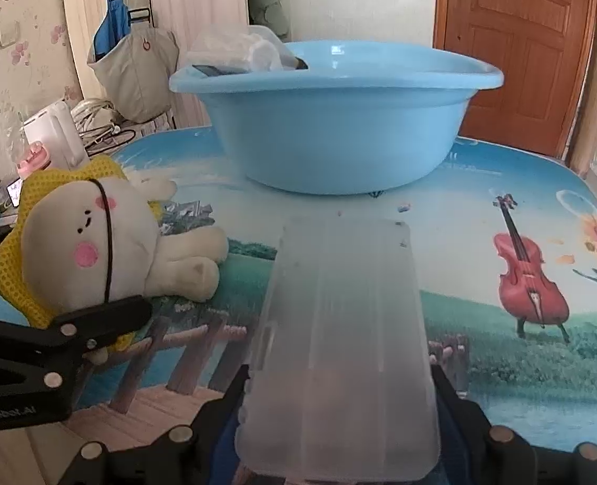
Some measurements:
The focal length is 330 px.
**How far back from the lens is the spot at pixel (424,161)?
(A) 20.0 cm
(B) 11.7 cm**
A

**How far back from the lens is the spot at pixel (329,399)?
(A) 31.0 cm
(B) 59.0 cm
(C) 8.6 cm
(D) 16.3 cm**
C

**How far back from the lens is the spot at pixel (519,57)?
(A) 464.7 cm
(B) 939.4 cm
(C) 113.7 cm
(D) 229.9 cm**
C

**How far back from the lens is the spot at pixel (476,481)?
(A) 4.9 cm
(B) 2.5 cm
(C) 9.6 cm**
A

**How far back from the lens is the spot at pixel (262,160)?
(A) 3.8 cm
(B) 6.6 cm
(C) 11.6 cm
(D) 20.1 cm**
D

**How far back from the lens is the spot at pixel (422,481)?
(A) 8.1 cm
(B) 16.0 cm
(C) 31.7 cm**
A

